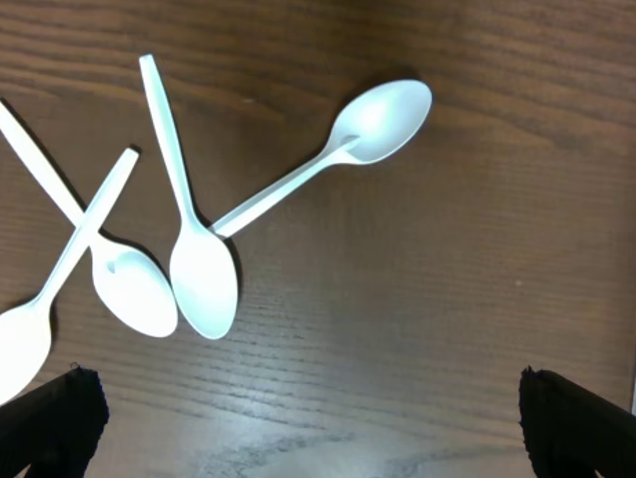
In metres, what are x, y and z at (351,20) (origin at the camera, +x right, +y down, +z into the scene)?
(0.019, -0.129, 0.262)

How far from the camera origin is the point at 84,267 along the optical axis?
0.26 m

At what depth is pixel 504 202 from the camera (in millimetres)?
269

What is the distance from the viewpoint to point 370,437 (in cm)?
26.9

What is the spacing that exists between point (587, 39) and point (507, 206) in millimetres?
111

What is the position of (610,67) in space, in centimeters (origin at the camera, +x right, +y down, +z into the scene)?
(17.5, -10.3, 26.9)

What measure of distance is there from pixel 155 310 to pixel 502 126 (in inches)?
9.12

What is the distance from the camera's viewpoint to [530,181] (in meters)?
0.27

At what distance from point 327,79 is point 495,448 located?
0.24 meters

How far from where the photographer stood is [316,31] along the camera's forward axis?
262 mm

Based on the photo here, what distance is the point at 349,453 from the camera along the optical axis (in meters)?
0.27

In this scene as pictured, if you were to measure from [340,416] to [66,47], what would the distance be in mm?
271

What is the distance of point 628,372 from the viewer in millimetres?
274

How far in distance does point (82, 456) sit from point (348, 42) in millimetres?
245

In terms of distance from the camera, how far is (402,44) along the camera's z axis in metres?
0.26

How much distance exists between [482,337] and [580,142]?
13.0cm

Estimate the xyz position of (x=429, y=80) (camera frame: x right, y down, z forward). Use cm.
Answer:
(6.6, -9.3, 26.5)

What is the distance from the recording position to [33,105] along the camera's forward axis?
0.26 m
